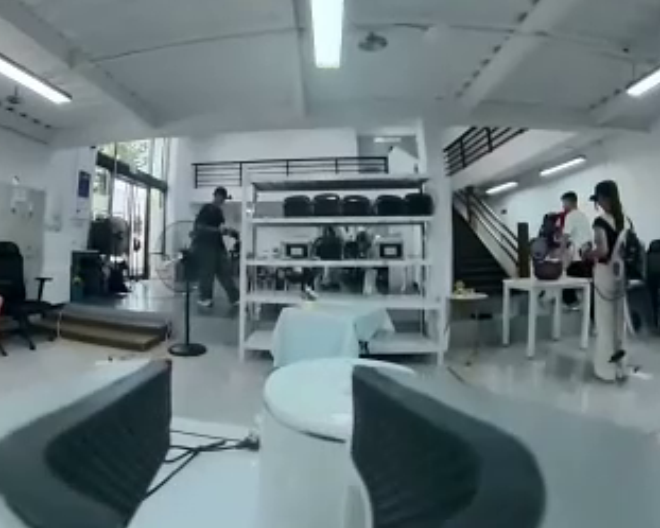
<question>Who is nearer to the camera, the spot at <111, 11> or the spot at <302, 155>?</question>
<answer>spot at <111, 11></answer>
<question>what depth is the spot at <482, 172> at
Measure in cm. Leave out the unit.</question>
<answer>484</answer>
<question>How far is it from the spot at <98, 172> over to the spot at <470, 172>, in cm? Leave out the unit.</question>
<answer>587</answer>
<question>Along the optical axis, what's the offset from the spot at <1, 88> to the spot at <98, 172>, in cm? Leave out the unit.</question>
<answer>198</answer>
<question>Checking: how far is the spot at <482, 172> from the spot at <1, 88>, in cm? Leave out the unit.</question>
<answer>657</answer>
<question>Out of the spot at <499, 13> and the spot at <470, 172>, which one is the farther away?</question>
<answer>spot at <470, 172></answer>
